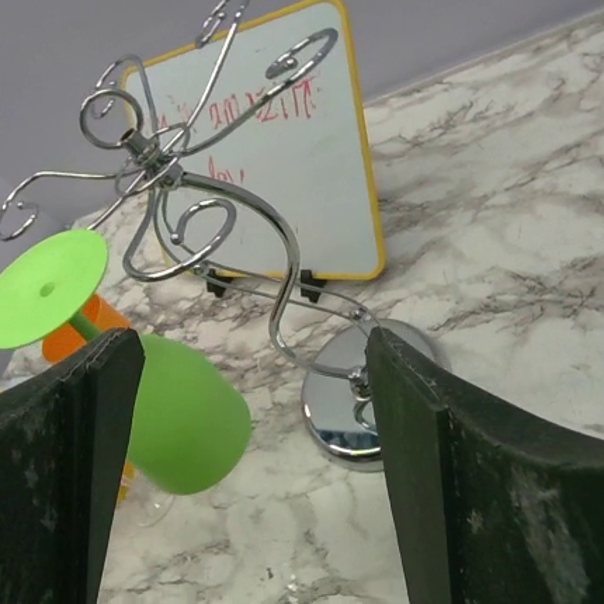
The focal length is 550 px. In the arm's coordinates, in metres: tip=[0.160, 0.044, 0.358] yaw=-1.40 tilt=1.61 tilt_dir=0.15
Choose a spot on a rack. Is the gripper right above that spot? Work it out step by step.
Rack: at (337, 406)
Spot straight below the gripper: (539, 599)
Offset right in the picture ≈ -0.122 m
Offset up in the picture ≈ 0.169 m
Picture right, in the arm's axes = (cos(yaw), sin(yaw)) = (cos(-1.40), sin(-1.40)) = (0.170, -0.985)
Picture up, in the arm's axes = (-sin(yaw), cos(yaw)) = (0.985, 0.170)
Move = offset right × picture right + offset up × picture up = -0.122 × (0.170, -0.985) + 0.169 × (0.985, 0.170) = (0.146, 0.149) m
Goal = tip + move = (0.160, 0.044) + (0.146, 0.149) = (0.306, 0.193) m
Length of the move = √(0.146² + 0.149²) = 0.209 m
Lined up (within 0.02 m)? 0.209 ≥ 0.02, so no
